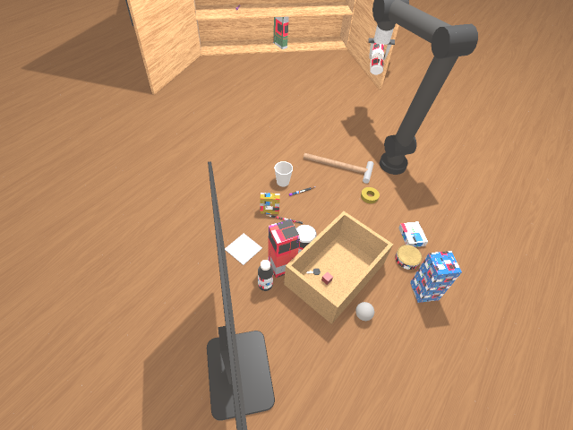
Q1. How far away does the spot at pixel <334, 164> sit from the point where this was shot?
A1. 1.57 m

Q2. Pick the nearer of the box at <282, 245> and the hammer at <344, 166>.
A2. the box

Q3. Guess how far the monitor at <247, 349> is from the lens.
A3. 1.08 m

